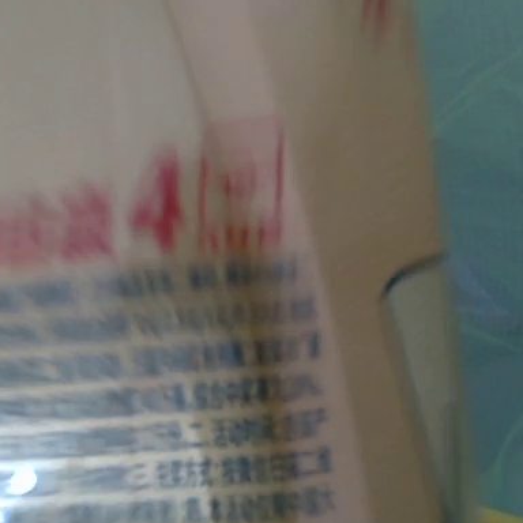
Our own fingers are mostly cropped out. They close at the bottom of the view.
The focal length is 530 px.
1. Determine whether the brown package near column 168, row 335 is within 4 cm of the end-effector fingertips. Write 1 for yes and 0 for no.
0
